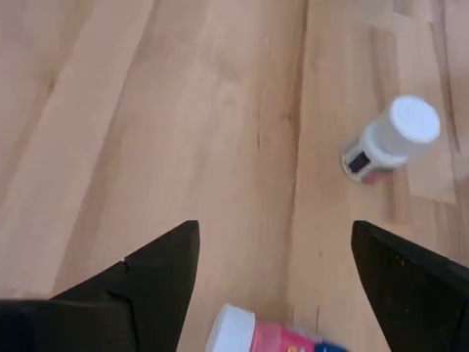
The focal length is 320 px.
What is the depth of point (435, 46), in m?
0.318
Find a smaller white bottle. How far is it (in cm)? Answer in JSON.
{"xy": [401, 135], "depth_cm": 18.5}
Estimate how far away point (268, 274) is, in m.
0.203
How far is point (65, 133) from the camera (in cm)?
21.4
